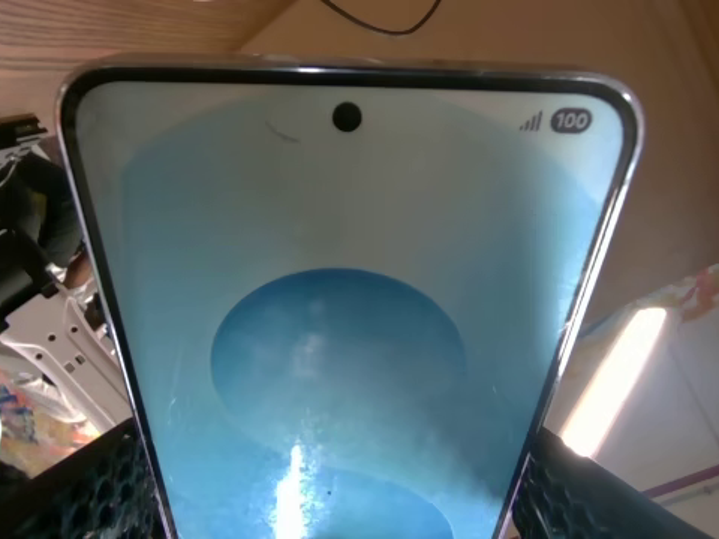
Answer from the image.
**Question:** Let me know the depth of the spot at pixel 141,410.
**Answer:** 8.3 cm

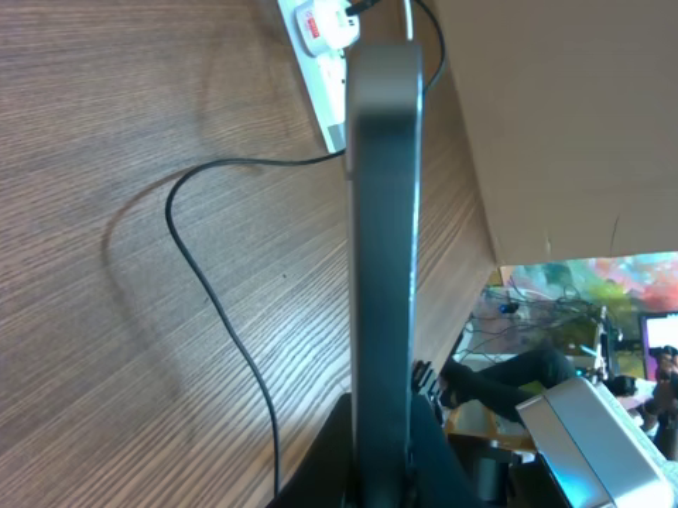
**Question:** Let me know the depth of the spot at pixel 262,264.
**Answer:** 42.4 cm

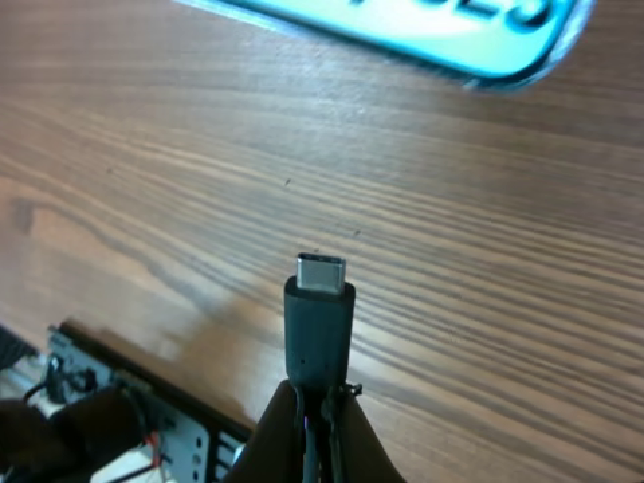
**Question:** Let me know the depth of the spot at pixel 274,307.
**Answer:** 33.3 cm

